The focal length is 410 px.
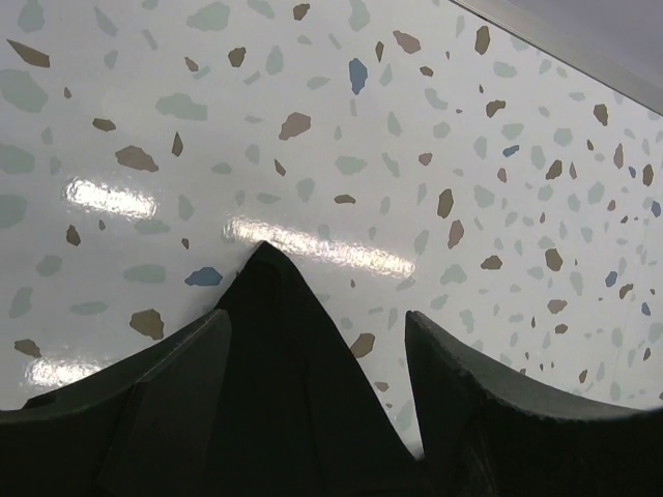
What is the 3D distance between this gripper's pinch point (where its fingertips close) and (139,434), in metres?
0.08

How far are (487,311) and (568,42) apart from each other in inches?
8.57

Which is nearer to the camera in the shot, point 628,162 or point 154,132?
point 154,132

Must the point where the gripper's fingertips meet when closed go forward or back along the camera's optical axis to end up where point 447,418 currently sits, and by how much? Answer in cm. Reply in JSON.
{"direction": "back", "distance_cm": 5.3}

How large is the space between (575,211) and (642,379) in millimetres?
181

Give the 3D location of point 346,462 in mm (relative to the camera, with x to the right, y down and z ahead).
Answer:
(6, 140, 267)

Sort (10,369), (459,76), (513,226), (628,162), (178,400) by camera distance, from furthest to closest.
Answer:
(628,162)
(513,226)
(459,76)
(10,369)
(178,400)

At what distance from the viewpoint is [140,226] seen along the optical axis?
8.48 inches

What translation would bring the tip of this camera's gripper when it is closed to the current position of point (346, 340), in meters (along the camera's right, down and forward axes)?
(0.014, 0.033, 0.114)

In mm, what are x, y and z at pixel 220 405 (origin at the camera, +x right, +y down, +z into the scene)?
(-69, 90, 236)

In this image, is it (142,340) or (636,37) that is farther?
(636,37)

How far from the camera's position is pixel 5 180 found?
0.19 metres

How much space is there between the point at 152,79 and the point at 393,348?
0.22 meters

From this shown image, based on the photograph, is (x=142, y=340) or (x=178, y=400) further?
(x=142, y=340)

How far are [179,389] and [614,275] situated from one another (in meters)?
0.37

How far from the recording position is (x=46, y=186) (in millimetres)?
199

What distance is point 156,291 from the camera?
220 mm

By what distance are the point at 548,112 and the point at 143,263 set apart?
305mm

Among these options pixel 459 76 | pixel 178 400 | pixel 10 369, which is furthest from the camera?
pixel 459 76

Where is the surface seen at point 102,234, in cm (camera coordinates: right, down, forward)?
(-12.3, -0.9, 20.9)

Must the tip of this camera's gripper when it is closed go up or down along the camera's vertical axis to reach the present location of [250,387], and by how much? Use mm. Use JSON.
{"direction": "down", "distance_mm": 57}

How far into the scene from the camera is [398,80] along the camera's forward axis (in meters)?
0.26

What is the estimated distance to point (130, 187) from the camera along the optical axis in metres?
0.21

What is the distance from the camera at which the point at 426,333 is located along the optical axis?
11.6 cm

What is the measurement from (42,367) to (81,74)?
0.15 m

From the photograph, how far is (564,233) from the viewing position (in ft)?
1.06

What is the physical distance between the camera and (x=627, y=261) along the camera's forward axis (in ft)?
1.15
